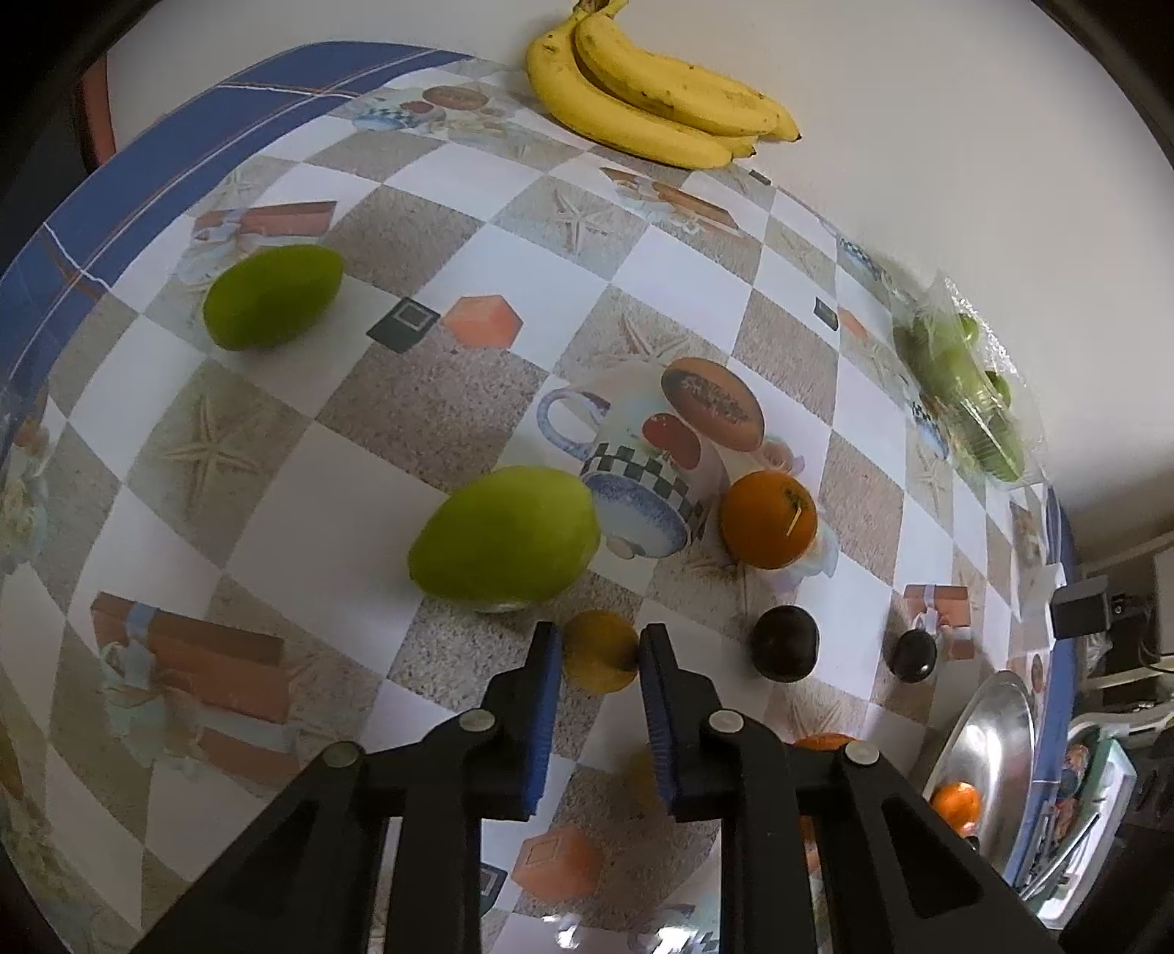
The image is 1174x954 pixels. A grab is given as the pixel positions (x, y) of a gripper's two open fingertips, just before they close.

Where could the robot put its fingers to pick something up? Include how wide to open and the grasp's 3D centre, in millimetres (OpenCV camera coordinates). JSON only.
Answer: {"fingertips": [[466, 465], [539, 644]], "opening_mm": 60, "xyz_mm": [-29, 11, 135]}

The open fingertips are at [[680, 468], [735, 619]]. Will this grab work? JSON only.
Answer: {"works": false, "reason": "slips"}

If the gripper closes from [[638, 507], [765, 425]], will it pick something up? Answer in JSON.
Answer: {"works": false, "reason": "misses"}

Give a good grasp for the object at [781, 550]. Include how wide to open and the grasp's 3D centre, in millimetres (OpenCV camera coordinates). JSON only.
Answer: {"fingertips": [[728, 456], [781, 595]], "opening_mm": 59, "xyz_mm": [63, 3, 168]}

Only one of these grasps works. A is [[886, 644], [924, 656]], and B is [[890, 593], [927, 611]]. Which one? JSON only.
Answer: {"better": "A", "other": "misses"}

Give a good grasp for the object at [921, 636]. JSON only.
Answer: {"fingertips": [[900, 589], [908, 718]]}

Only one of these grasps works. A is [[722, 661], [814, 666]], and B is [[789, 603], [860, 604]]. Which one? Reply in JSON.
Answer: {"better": "A", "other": "finger_hits_object"}

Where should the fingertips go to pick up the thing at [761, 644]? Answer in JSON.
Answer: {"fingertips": [[710, 635], [825, 654]]}

